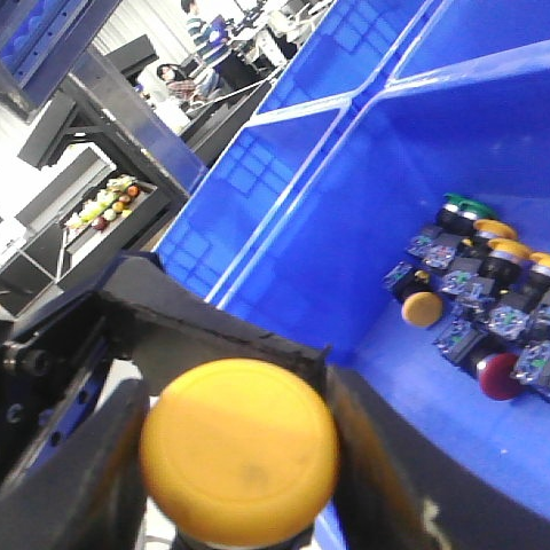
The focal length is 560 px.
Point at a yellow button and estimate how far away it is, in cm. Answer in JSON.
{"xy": [240, 441], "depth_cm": 9.7}
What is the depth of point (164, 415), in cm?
10.0
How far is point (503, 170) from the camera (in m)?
0.531
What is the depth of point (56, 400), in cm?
16.9
